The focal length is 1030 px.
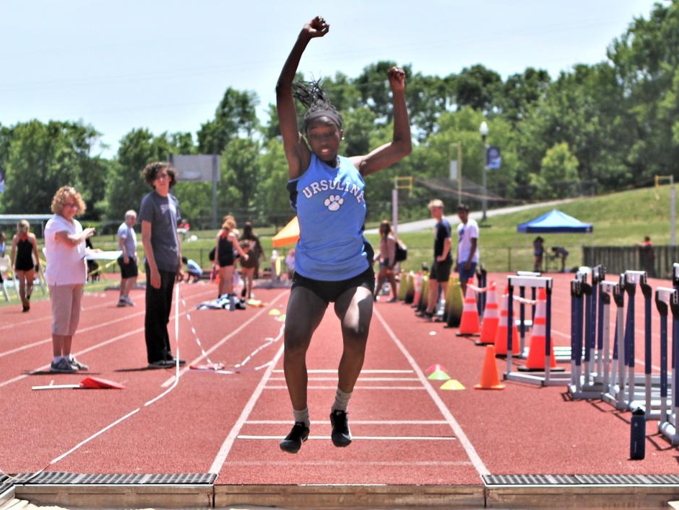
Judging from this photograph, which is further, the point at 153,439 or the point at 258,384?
the point at 258,384

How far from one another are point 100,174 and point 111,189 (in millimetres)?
6163

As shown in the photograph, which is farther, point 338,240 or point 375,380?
point 375,380

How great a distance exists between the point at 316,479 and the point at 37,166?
229 feet

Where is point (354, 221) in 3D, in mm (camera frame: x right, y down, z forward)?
(75, -163, 5012)

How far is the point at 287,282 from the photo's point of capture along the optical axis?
33534 millimetres

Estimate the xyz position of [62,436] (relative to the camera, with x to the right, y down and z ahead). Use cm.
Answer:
(-196, 128, 730)

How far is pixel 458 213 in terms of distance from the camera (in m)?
16.2

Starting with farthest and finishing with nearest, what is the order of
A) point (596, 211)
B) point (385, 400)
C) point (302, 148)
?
point (596, 211) > point (385, 400) > point (302, 148)

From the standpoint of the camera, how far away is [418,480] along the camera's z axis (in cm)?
582

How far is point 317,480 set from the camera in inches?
231

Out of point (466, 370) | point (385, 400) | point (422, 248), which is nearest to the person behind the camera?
point (385, 400)

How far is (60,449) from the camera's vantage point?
6823 mm

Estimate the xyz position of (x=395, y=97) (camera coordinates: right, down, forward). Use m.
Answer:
(0.28, -0.79, 5.21)

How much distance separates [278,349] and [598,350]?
201 inches

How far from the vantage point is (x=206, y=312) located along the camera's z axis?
20754 millimetres

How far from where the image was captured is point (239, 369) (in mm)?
11087

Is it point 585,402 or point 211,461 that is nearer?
point 211,461

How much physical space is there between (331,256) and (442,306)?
552 inches

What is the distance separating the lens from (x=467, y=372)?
1088 cm

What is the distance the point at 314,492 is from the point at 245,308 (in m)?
16.6

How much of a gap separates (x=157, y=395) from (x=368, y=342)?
5413 millimetres

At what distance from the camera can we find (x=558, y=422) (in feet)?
26.1
